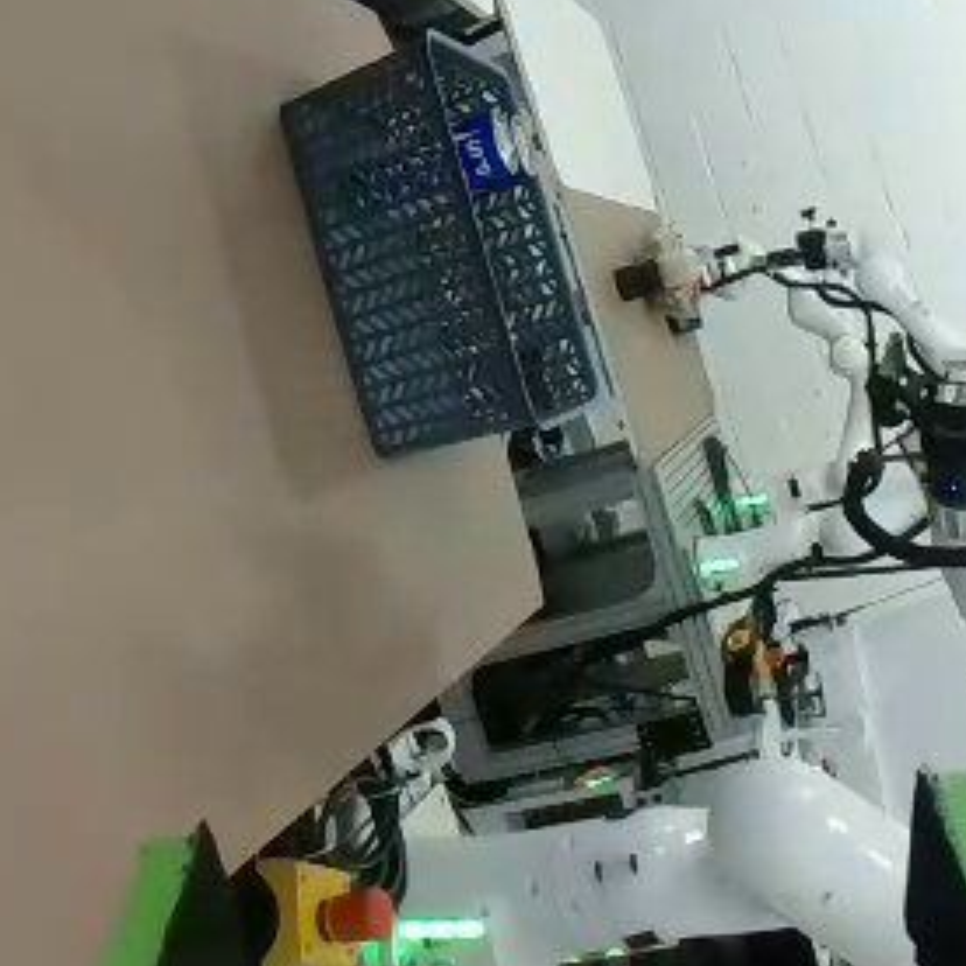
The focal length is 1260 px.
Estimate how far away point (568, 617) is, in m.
2.840
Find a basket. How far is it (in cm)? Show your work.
Position in the image: (421, 194)
Edge pixels: (386, 59), (491, 433)
Apparent size = sqrt((491 - 386)**2 + (433 - 59)**2) = 388 px
Physical size ~ 27.3 cm
Distance = focal length * physical size / apparent size = 1260 * 27.3 / 388 = 88.7 cm
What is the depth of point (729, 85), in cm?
445.8
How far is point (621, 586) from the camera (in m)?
2.777
